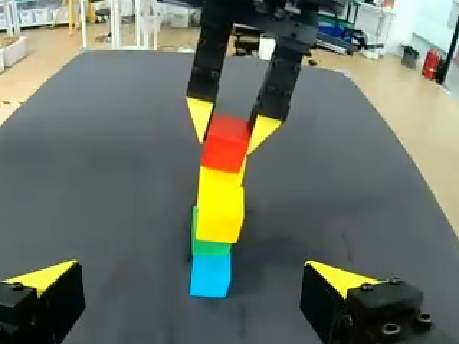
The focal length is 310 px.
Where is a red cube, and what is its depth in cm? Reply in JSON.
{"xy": [228, 134], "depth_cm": 21.8}
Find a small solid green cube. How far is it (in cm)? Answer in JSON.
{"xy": [202, 248], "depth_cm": 23.1}
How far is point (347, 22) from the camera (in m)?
3.591
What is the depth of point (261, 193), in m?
0.343
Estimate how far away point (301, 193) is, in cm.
34.8
